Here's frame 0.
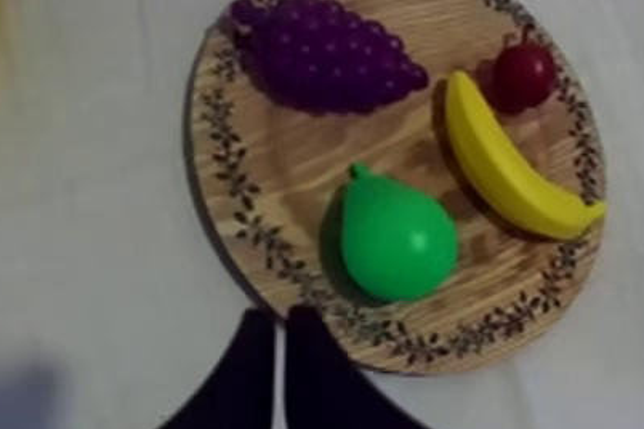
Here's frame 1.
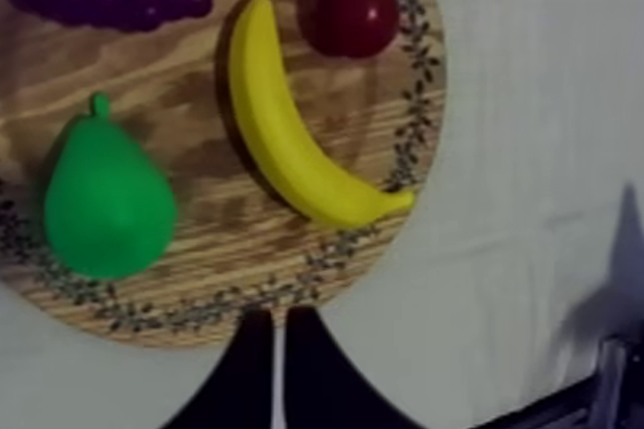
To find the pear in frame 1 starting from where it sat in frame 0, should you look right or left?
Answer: left
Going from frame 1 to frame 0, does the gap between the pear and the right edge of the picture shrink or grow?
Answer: shrink
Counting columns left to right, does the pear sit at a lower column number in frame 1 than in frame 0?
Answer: yes
